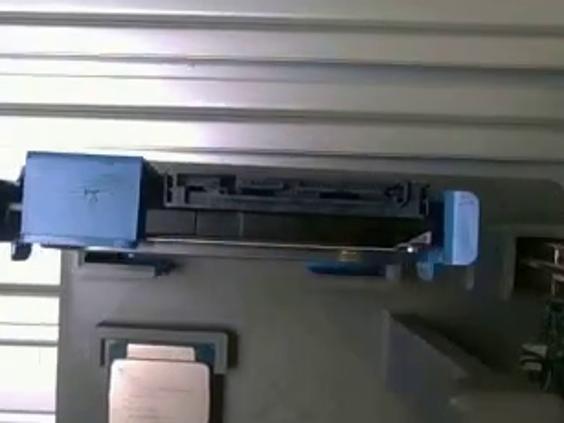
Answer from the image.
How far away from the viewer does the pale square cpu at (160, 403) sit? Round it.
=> 30cm.
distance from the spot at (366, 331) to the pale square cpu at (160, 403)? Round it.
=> 9cm.
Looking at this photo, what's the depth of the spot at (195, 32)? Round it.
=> 32cm.
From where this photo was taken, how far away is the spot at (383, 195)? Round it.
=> 17cm.
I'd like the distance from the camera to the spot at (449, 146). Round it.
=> 32cm.
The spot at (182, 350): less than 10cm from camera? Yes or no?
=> No.
